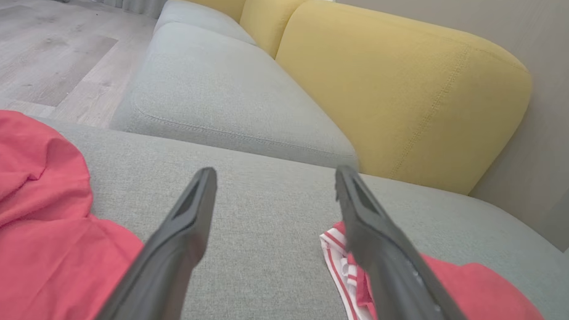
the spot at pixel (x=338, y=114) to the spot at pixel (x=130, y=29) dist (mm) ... 2247
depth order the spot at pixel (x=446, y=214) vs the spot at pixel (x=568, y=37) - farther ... spot at pixel (x=568, y=37)
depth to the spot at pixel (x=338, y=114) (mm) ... 946
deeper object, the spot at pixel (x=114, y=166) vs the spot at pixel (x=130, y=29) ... spot at pixel (x=130, y=29)
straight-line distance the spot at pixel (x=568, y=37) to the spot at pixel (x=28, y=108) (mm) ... 1582
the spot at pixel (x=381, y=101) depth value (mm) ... 776
